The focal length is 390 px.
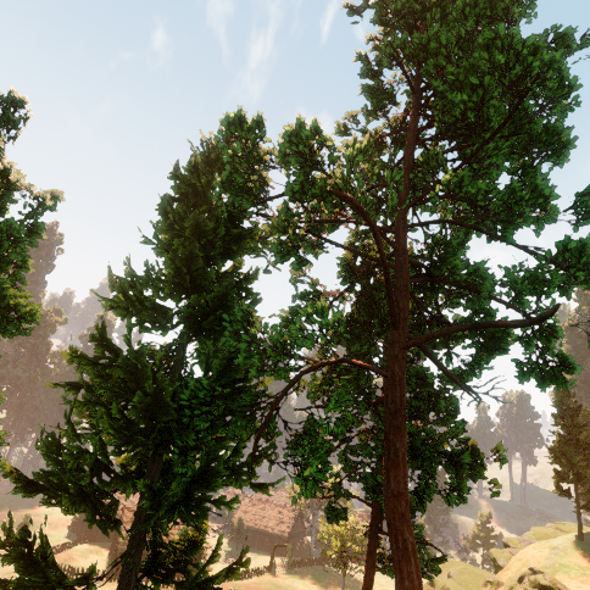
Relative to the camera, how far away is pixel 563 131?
16395 mm

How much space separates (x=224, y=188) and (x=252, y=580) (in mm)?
58112

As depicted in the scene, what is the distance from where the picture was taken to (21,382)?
7627 cm

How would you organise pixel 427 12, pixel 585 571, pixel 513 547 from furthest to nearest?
pixel 513 547 > pixel 585 571 > pixel 427 12

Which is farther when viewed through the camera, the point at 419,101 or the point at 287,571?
the point at 287,571

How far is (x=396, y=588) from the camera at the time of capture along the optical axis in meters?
10.8

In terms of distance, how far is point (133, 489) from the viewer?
16118 mm

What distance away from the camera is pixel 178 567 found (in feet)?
55.0

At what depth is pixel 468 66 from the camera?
1361 centimetres

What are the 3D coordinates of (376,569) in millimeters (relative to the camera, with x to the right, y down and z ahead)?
(4814, 16432, 22564)

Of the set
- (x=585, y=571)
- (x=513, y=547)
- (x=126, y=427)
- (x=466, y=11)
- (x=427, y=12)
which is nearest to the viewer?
(x=126, y=427)

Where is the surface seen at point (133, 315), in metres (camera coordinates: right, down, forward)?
(-6.86, 0.89, 16.30)

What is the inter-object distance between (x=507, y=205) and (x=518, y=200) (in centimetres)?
40

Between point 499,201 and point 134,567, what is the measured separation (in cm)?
1930

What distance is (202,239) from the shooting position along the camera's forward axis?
57.4 ft

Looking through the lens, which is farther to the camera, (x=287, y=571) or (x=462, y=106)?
(x=287, y=571)

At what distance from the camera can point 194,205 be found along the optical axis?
20659 millimetres

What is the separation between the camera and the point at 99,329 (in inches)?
563

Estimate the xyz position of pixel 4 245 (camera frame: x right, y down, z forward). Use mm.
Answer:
(-7603, -1264, 10050)

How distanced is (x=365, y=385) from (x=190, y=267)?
10325 millimetres

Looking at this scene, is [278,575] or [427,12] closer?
[427,12]

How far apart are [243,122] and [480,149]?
861cm

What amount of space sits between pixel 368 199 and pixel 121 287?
36.4 ft
